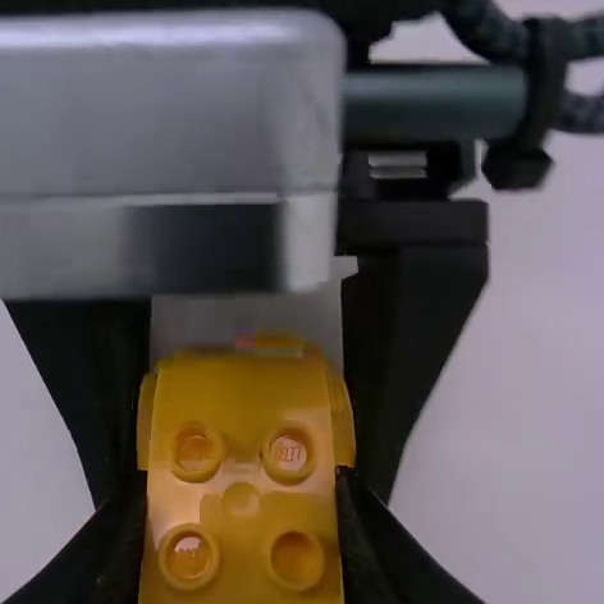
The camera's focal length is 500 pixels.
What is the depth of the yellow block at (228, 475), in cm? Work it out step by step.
Actual size: about 3.1 cm
Edge pixels: (149, 475), (333, 475)
Size in the image = 333 - 149 = 184 px
Distance = focal length * actual size / size in the image = 500 * 3.1 / 184 = 8.4 cm
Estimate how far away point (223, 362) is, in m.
0.096
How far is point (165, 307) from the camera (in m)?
0.181
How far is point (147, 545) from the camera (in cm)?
8.1
